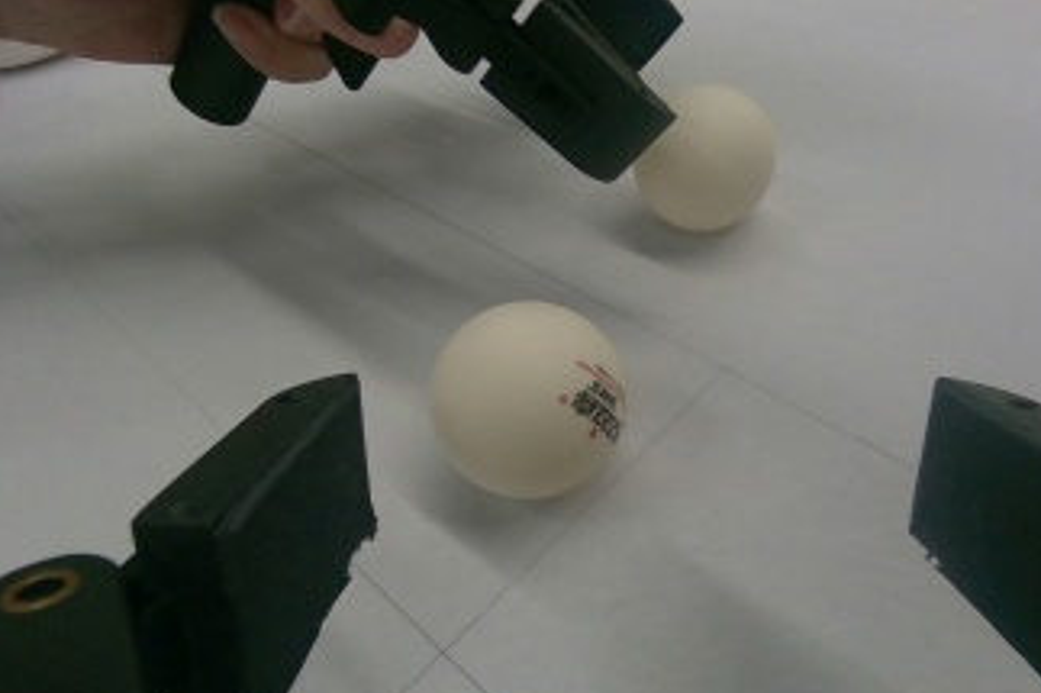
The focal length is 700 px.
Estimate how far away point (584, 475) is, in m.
0.138
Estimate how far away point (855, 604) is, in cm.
13.2
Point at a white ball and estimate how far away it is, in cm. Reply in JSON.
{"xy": [526, 391], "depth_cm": 12.7}
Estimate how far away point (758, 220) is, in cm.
21.3
